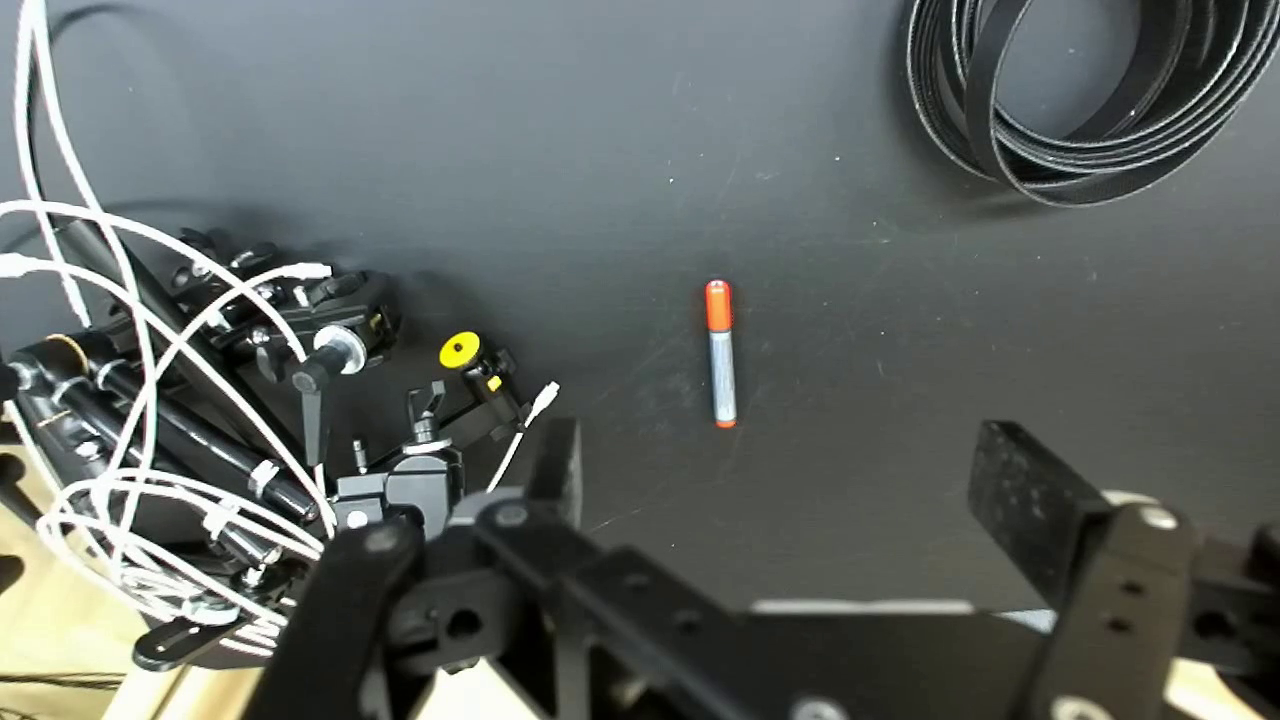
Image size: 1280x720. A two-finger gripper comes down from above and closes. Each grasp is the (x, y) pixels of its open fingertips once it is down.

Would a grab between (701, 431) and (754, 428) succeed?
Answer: No

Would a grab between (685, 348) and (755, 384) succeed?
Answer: Yes

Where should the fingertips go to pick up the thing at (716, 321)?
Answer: [[697, 354], [742, 350]]

